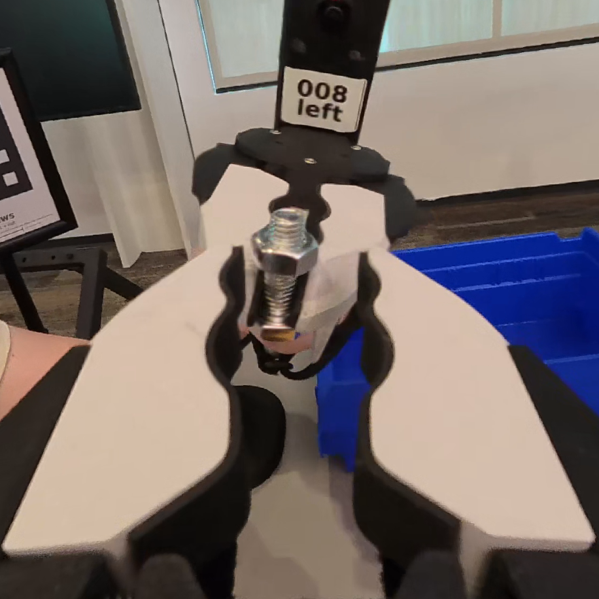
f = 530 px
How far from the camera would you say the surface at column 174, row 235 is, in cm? 290.1 centimeters.
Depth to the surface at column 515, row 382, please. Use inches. 3.4 inches.
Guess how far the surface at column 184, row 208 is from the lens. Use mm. 2671 millimeters.
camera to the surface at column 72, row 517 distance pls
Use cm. 6.8 centimeters.
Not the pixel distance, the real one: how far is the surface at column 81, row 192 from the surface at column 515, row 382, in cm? 314.9 centimeters.
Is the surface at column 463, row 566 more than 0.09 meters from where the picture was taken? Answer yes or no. No.
